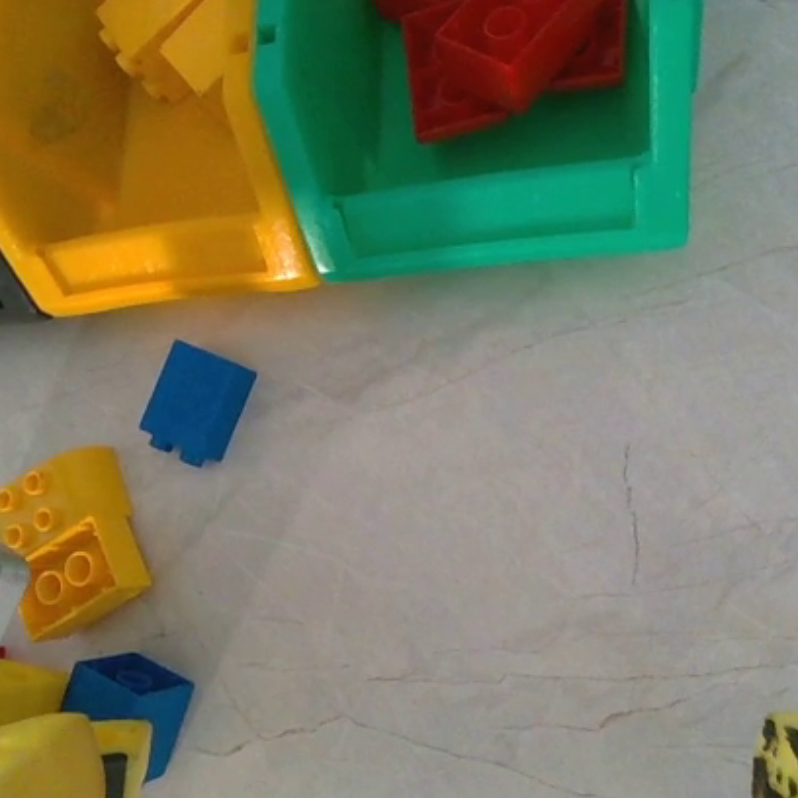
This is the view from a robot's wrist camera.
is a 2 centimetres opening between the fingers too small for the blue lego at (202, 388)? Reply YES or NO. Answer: YES
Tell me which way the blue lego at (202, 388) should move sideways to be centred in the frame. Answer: right
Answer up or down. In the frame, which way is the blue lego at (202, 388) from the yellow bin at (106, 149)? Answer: down
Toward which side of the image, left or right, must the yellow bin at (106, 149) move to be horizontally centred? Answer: right
